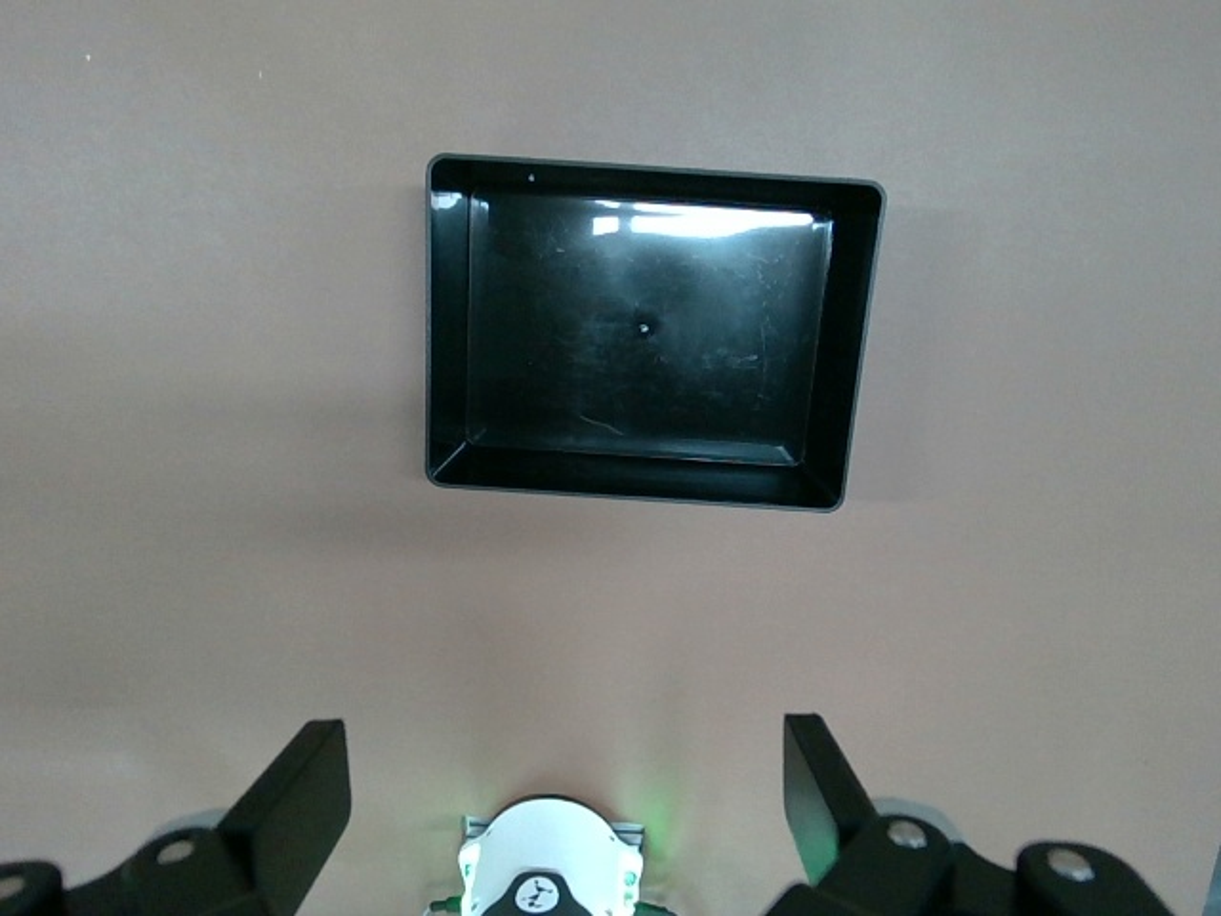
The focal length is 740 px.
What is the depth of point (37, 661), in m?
0.728
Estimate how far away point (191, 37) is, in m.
0.584
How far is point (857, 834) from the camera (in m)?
0.108
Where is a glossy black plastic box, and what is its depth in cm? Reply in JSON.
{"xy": [645, 333], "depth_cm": 62.9}
